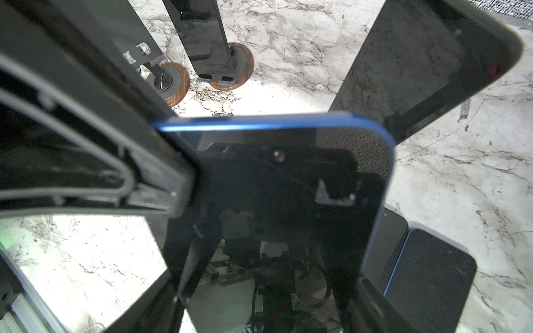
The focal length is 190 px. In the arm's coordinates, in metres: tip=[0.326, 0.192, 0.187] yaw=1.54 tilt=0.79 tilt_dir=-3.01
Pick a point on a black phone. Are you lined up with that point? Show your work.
Black phone: at (435, 51)
Spot straight below the gripper: (256, 265)
Offset right in the image: about 0.105 m
Offset up in the image: about 0.105 m
Image right, in the arm's axes = (cos(yaw), sin(yaw)) = (cos(1.54), sin(1.54)) = (0.031, 1.000)
Image up, in the arm's axes = (-sin(yaw), cos(yaw)) = (-1.000, 0.031)
Move = offset right * image right + offset up * image up = 0.105 * (0.031, 1.000) + 0.105 * (-1.000, 0.031) = (-0.102, 0.108) m
Target = tip + move = (0.326, 0.192) + (-0.102, 0.108) = (0.224, 0.300) m
Distance to move = sqrt((-0.102)^2 + 0.108^2) = 0.149 m
Lined up (within 0.02 m)? 0.149 >= 0.02, so no
